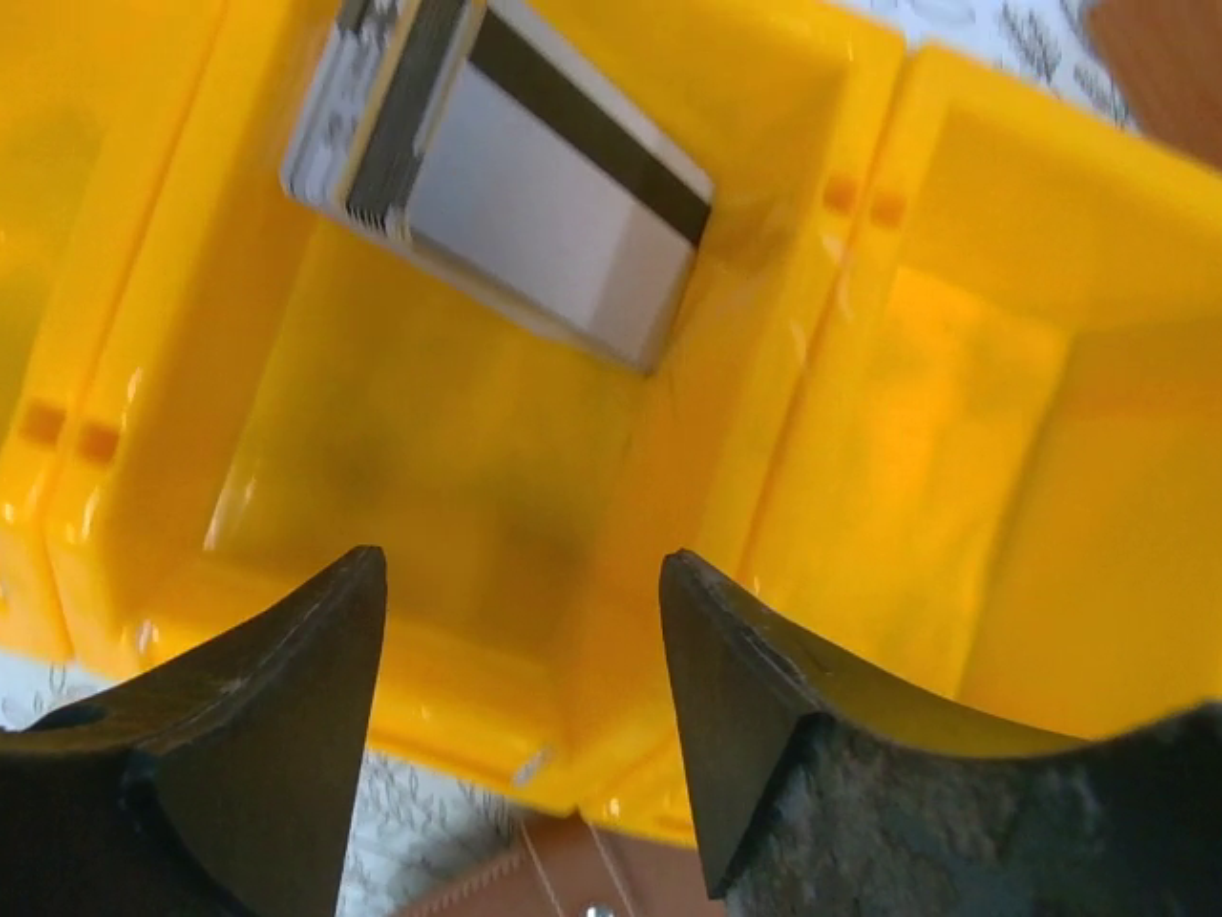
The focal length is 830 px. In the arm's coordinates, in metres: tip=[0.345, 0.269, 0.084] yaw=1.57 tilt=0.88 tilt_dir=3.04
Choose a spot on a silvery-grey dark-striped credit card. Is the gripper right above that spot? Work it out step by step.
Silvery-grey dark-striped credit card: pixel (474, 148)
Where the gripper would land: (492, 536)
Gap right in the image: about -0.007 m
Gap up in the image: about 0.084 m
Image right, in the arm's axes = (cos(yaw), sin(yaw)) = (cos(1.57), sin(1.57)) = (0.001, 1.000)
Image up, in the arm's axes = (-sin(yaw), cos(yaw)) = (-1.000, 0.001)
Move = gap right * image right + gap up * image up = -0.007 * (0.001, 1.000) + 0.084 * (-1.000, 0.001) = (-0.084, -0.007) m
Goal = tip + move = (0.345, 0.269) + (-0.084, -0.007) = (0.261, 0.262) m
Distance to move = sqrt((-0.084)^2 + (-0.007)^2) = 0.084 m
Lined up (within 0.02 m)? 0.084 >= 0.02, so no
